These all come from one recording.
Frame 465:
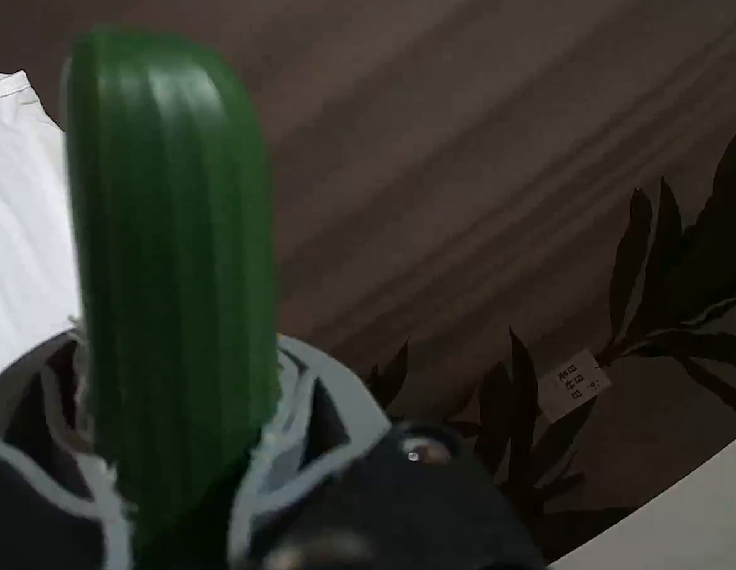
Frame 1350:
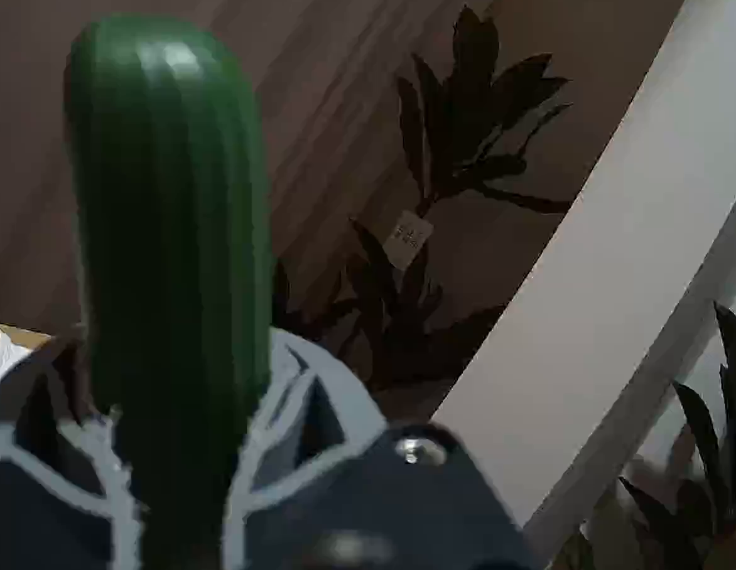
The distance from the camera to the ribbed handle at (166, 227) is 81 mm.
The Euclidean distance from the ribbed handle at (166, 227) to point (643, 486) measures 1567 mm.
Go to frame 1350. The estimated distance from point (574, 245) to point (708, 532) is 589 mm.
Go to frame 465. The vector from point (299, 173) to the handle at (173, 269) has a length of 1066 mm.
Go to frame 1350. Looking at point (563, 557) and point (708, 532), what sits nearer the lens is point (708, 532).
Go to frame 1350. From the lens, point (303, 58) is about 1351 mm away.
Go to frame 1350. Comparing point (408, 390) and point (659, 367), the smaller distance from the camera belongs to point (659, 367).
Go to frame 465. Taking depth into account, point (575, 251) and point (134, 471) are 1426 mm apart.
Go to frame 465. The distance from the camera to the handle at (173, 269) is 80 mm.
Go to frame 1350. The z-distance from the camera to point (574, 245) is 1036 mm.
